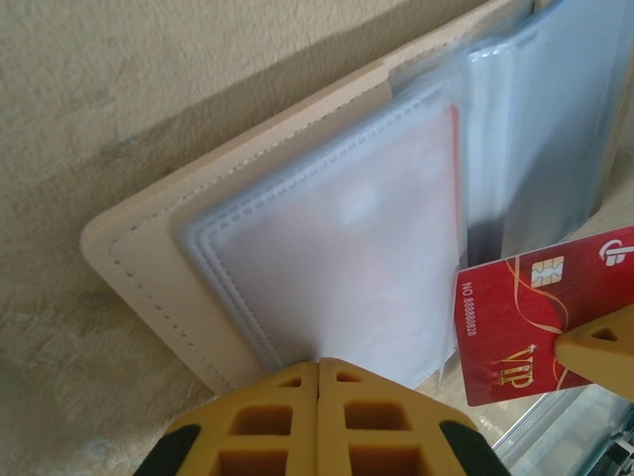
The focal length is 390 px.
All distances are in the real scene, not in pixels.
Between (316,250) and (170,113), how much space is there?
3.8 cm

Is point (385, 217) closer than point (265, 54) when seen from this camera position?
No

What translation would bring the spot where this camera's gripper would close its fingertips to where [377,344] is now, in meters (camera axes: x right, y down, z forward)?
(0.018, -0.003, 0.016)

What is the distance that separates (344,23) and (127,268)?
57mm

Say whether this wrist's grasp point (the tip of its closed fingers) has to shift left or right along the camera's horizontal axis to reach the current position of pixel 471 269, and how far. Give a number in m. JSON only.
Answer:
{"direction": "right", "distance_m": 0.044}

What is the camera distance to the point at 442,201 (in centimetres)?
9.8

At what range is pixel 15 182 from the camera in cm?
5.3

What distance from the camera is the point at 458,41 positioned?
0.083m

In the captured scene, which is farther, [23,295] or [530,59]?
[530,59]

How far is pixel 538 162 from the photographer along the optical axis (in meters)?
0.121

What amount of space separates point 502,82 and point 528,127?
0.85 inches

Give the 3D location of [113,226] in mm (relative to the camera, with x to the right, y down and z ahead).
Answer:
(-30, -1, 59)

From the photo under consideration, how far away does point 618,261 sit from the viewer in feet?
0.358

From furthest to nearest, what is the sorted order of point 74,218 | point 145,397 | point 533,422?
point 533,422
point 145,397
point 74,218

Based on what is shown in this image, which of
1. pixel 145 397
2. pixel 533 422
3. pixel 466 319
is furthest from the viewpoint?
pixel 533 422

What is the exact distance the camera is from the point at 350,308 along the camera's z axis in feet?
0.312

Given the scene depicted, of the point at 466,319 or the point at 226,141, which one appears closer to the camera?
the point at 226,141

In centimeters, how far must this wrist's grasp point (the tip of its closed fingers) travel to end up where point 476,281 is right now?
5.4

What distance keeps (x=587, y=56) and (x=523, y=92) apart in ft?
0.098

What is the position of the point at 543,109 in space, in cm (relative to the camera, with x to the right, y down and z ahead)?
(6.5, -3.5, 10.8)

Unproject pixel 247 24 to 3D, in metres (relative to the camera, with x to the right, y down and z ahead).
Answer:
(-0.010, -0.033, 0.061)

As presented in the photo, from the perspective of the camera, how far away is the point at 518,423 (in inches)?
10.62

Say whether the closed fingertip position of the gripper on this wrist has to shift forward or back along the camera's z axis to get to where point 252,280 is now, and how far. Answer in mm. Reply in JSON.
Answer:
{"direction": "back", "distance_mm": 18}

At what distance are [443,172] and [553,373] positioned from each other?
9.8cm

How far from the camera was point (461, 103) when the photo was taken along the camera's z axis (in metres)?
0.090

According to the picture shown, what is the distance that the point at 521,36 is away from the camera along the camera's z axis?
89mm
